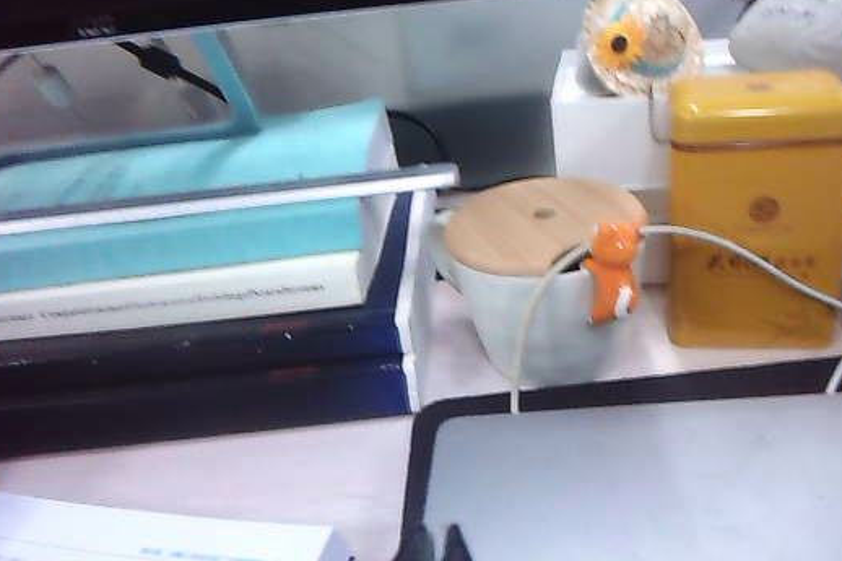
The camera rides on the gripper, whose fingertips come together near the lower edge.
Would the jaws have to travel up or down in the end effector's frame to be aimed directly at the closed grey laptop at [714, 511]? down
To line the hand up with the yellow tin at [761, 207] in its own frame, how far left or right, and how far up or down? 0.125 metres to the right / 0.090 metres down
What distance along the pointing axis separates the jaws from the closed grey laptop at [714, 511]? 0.117 metres
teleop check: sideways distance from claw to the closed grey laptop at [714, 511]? 0.079 metres to the right
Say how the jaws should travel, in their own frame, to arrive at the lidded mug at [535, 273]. 0.015 metres to the right / 0.106 metres down / 0.221 metres forward
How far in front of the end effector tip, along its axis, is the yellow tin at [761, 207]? 0.257 metres
